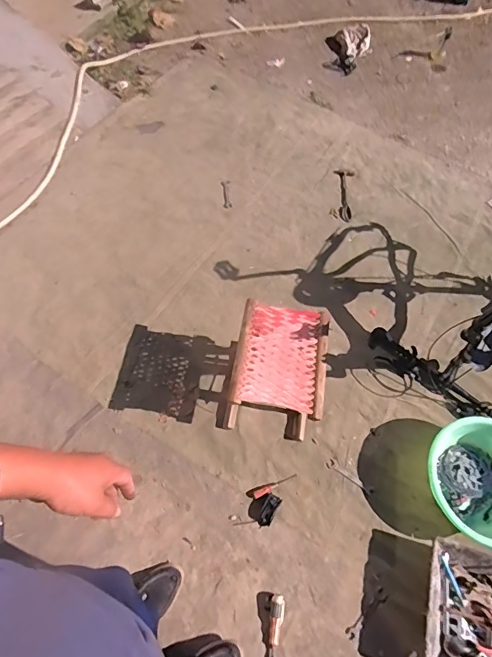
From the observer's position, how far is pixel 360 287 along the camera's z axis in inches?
62.37

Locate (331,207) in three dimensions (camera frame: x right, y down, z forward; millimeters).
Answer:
(350, -495, 1714)

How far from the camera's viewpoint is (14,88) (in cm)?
172.8

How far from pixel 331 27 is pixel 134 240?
4.997ft

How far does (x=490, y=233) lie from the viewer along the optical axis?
1.682 metres

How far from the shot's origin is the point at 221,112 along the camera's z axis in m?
1.879

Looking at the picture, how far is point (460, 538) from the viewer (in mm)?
1185

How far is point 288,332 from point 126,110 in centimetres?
134.1

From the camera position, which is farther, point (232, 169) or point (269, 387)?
point (232, 169)

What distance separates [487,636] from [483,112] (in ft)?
6.753

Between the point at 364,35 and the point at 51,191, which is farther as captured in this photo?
the point at 364,35

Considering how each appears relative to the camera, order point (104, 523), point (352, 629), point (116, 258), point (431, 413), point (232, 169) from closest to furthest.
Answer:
point (352, 629) < point (104, 523) < point (431, 413) < point (116, 258) < point (232, 169)

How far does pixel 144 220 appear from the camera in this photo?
1.710 m

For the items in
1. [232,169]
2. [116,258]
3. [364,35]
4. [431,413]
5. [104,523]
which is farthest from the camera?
[364,35]

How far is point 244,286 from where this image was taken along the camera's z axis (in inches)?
62.07

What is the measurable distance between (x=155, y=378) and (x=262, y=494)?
0.514 meters

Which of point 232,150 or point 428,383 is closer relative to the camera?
point 428,383

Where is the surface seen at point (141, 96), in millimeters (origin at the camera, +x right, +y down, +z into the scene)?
(-464, -1026, 1851)

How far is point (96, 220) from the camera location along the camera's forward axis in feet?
5.631

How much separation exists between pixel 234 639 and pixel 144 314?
3.325ft

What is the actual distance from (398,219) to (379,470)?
0.996 m

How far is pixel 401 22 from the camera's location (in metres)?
2.134

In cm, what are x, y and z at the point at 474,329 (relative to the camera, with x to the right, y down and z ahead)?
(60.7, 0.3, 110.9)
